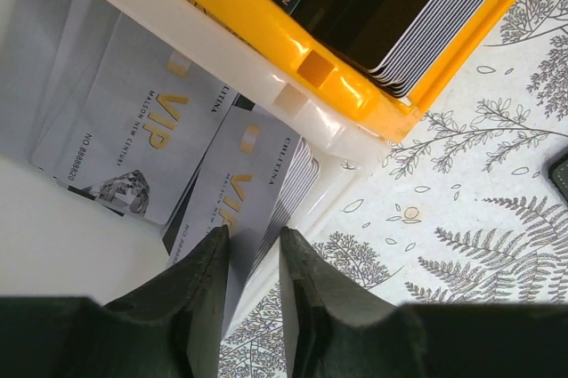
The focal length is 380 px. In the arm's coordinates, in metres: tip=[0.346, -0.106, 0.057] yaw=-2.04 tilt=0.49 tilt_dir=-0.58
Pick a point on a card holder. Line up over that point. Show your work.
Card holder: pixel (567, 175)
Going straight down, the gripper lands at: (256, 237)
Error right in the image ≈ 0.159 m
Error up in the image ≈ 0.009 m
Image right, in the arm's axes = (cos(yaw), sin(yaw)) = (cos(-2.04), sin(-2.04)) = (-0.452, -0.892)
Image up, in the arm's axes = (-sin(yaw), cos(yaw)) = (0.892, -0.452)
Move = error right * image right + error up * image up = 0.159 * (-0.452, -0.892) + 0.009 * (0.892, -0.452) = (-0.064, -0.146) m
Target = tip + move = (0.346, -0.106) + (-0.064, -0.146) = (0.282, -0.252) m
Length of the move = sqrt((-0.064)^2 + (-0.146)^2) = 0.159 m
Lined up before the move (within 0.02 m)? 0.159 >= 0.02, so no
